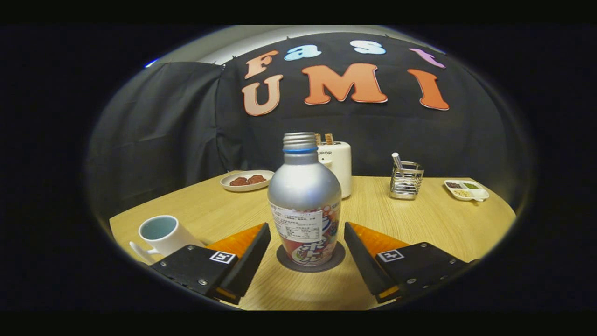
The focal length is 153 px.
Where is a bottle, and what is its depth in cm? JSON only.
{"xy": [304, 196], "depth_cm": 12.9}
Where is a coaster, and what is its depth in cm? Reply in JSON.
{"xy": [285, 259], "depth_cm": 19.4}
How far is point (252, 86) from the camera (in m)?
0.754
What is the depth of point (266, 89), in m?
0.736
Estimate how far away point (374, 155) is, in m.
0.661
